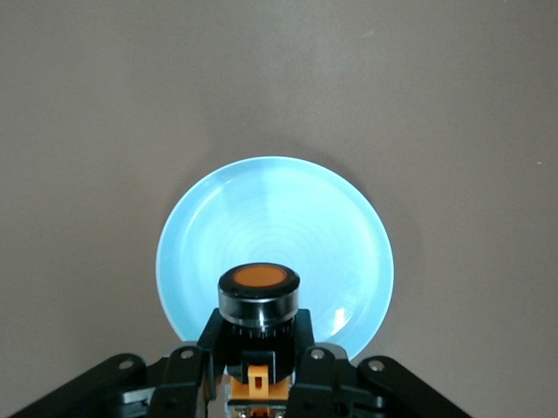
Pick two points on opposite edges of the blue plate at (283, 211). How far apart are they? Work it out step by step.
Real size: about 18.3 cm
Opposite edges: (159, 240), (392, 265)
Size in the image = sqrt((392 - 159)^2 + (265 - 240)^2) = 234 px
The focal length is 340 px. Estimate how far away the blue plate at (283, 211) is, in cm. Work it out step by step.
Depth = focal length * real size / size in the image = 340 * 18.3 / 234 = 26.6 cm
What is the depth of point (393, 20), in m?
0.25
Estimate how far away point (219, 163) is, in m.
0.27
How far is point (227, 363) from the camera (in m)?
0.14
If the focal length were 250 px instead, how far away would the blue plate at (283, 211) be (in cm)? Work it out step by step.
Depth = focal length * real size / size in the image = 250 * 18.3 / 234 = 19.6 cm
